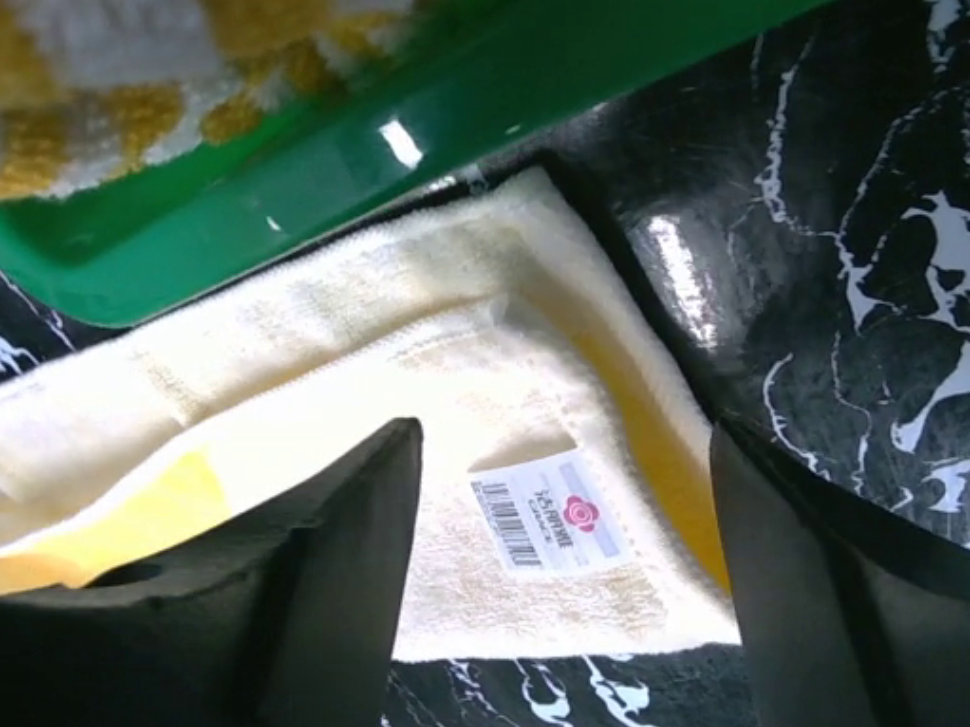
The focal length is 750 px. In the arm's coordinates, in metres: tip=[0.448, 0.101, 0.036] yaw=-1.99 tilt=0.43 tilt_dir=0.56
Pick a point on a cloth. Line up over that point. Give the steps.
Cloth: at (479, 319)
Going straight down, the gripper lands at: (579, 407)
Error right in the picture ≈ -0.025 m
Error up in the picture ≈ 0.012 m
Picture right, in the arm's axes = (cos(yaw), sin(yaw)) = (cos(-1.99), sin(-1.99)) = (-0.407, -0.913)
Picture up, in the arm's axes = (-sin(yaw), cos(yaw)) = (0.913, -0.407)
Move = error right * picture right + error up * picture up = -0.025 * (-0.407, -0.913) + 0.012 * (0.913, -0.407) = (0.021, 0.018) m
Target = tip + move = (0.448, 0.101) + (0.021, 0.018) = (0.469, 0.119) m
Length of the move = sqrt(0.021^2 + 0.018^2) = 0.028 m
Lined up before the move (within 0.02 m)? 0.028 >= 0.02, so no
